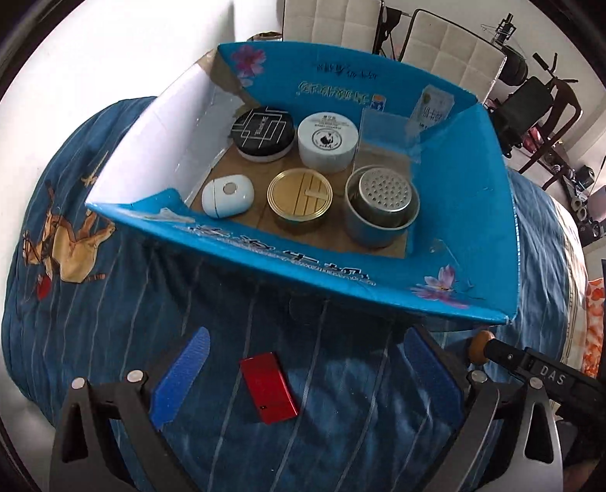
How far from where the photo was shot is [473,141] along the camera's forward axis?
16.3cm

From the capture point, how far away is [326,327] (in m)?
0.19

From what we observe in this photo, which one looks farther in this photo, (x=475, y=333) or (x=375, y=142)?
(x=375, y=142)

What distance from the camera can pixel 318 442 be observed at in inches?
5.97

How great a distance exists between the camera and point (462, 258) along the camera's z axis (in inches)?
5.85

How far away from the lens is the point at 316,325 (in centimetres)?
19.0

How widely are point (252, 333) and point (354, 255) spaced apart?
115 mm

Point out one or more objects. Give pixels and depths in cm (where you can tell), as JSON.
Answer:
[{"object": "blue bedspread", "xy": [110, 302], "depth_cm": 19.3}, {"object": "blue printed cardboard box", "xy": [342, 279]}, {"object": "black handle", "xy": [551, 374]}, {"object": "red flat case", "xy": [270, 387], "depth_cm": 16.9}, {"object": "round white jar lid", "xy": [328, 134], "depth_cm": 22.0}]

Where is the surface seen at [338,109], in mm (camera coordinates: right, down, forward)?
(42, -162, 244)

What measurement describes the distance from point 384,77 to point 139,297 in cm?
35.1

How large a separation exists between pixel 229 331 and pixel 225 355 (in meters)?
0.02

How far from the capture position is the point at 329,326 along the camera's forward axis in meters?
0.19

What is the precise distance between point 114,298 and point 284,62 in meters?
0.33

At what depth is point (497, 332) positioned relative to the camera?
18.4cm

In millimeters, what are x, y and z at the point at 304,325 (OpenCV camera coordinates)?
(1, 67, 191)

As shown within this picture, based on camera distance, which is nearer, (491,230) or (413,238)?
(491,230)

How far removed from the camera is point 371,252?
217 mm
